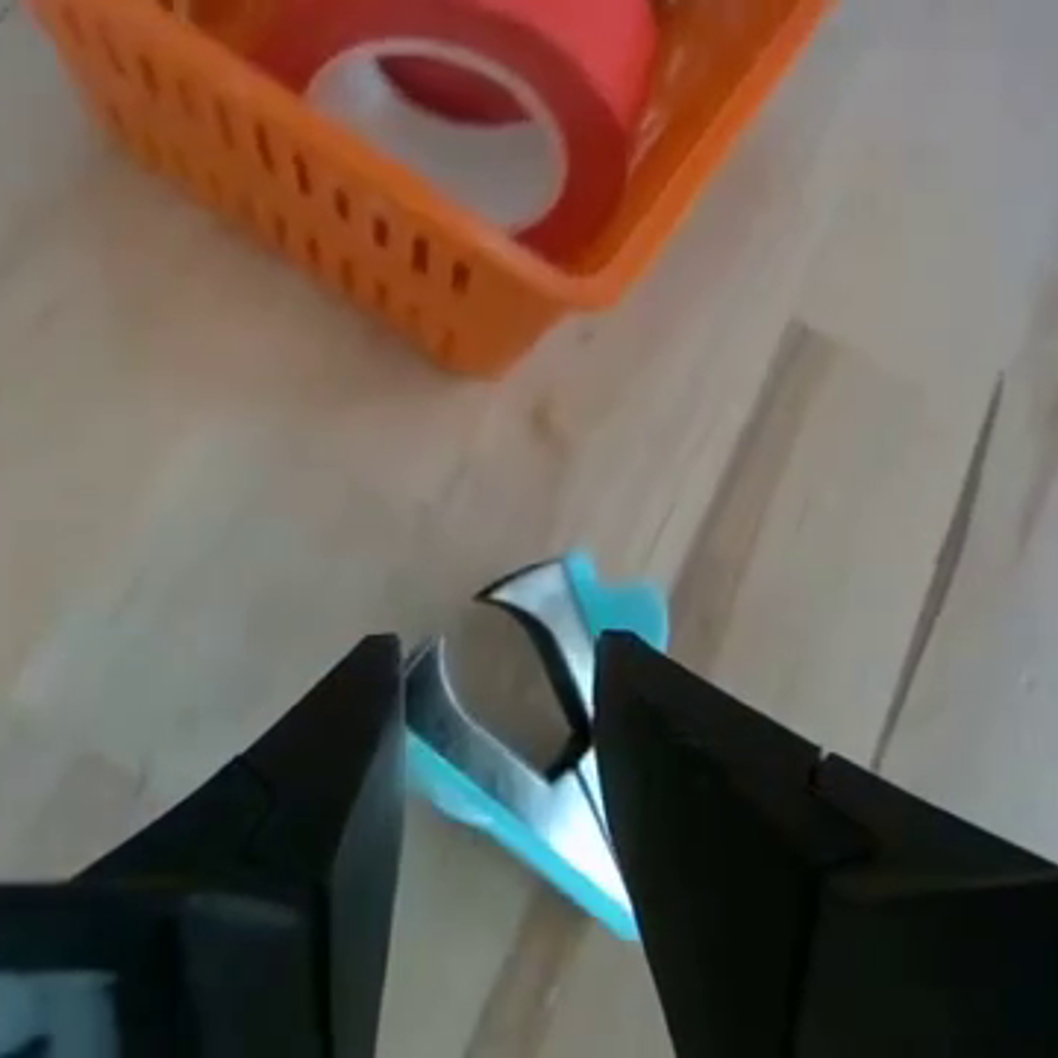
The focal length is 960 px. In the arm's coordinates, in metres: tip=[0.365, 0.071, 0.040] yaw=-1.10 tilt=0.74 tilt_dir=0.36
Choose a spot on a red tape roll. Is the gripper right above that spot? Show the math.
Red tape roll: pixel (533, 171)
Going straight down, the gripper lands at: (482, 729)
Offset right in the image ≈ 0.005 m
Offset up in the image ≈ 0.078 m
Image right, in the arm's axes = (cos(yaw), sin(yaw)) = (cos(-1.10), sin(-1.10)) = (0.454, -0.891)
Image up, in the arm's axes = (-sin(yaw), cos(yaw)) = (0.891, 0.454)
Move = offset right × image right + offset up × image up = 0.005 × (0.454, -0.891) + 0.078 × (0.891, 0.454) = (0.072, 0.031) m
Target = tip + move = (0.365, 0.071) + (0.072, 0.031) = (0.437, 0.102) m
Distance to move = √(0.072² + 0.031²) = 0.078 m
Lined up (within 0.02 m)? 0.078 ≥ 0.02, so no
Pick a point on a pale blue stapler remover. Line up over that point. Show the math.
Pale blue stapler remover: pixel (533, 806)
Going straight down, the gripper lands at: (482, 729)
Offset right in the image ≈ 0.008 m
Offset up in the image ≈ -0.011 m
Image right, in the arm's axes = (cos(yaw), sin(yaw)) = (cos(-1.10), sin(-1.10)) = (0.454, -0.891)
Image up, in the arm's axes = (-sin(yaw), cos(yaw)) = (0.891, 0.454)
Move = offset right × image right + offset up × image up = 0.008 × (0.454, -0.891) + (-0.011) × (0.891, 0.454) = (-0.006, -0.012) m
Target = tip + move = (0.365, 0.071) + (-0.006, -0.012) = (0.359, 0.059) m
Distance to move = √((-0.006)² + (-0.012)²) = 0.013 m
Lined up before moving (within 0.02 m)? 0.013 < 0.02, so yes
